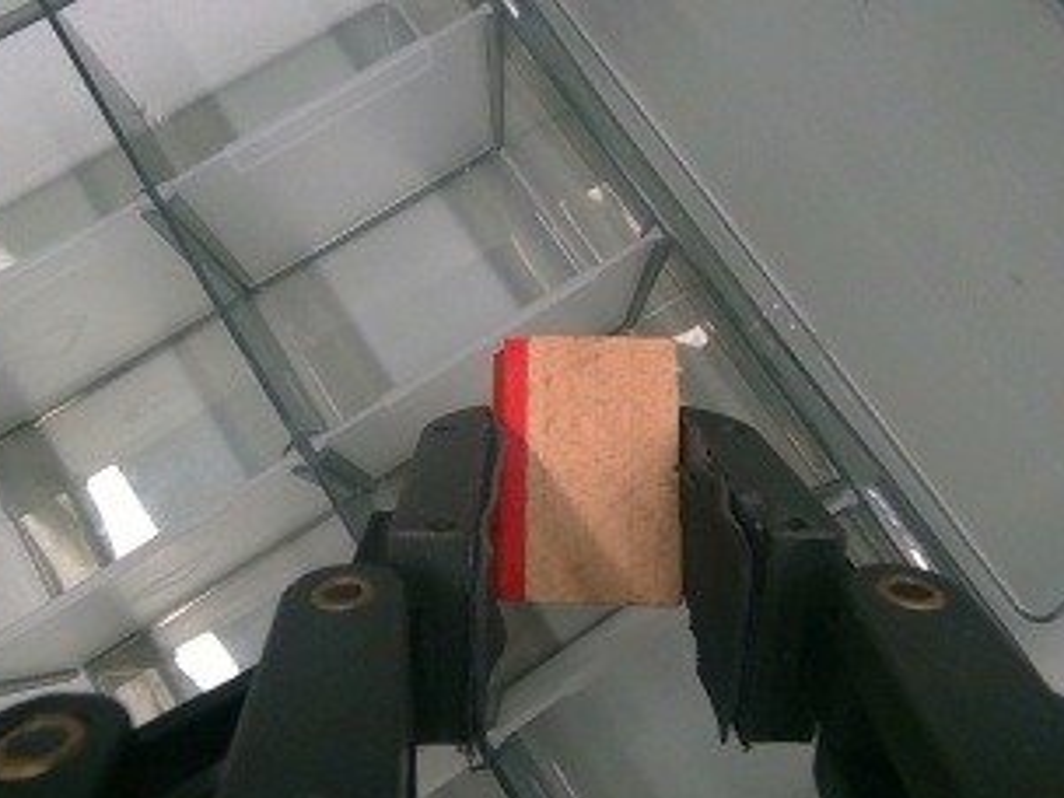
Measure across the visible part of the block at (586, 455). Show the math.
Actual span ≈ 3.0 cm
Edge pixels: (586, 337), (586, 603)
Apparent span = 603 - 337 = 266 px
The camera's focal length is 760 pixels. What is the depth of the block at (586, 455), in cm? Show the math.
Distance from the camera = focal length × actual span / apparent span = 760 × 3.0 / 266 = 8.6 cm
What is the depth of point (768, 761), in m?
0.14
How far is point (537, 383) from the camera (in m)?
0.09
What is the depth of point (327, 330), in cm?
15.6
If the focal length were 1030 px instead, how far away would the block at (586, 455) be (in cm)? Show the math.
Distance from the camera = focal length × actual span / apparent span = 1030 × 3.0 / 266 = 11.6 cm
